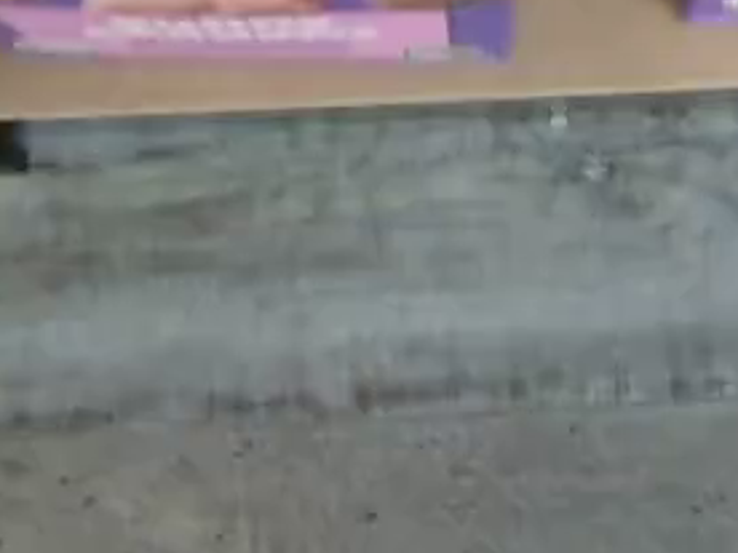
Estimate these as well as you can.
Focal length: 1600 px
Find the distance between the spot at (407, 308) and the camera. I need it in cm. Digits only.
51
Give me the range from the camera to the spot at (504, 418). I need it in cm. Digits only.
50
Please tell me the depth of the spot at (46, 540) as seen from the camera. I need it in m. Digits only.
0.51
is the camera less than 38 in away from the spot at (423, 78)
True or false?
true
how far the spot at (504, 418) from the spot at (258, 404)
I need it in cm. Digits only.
8
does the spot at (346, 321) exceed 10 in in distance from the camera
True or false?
true
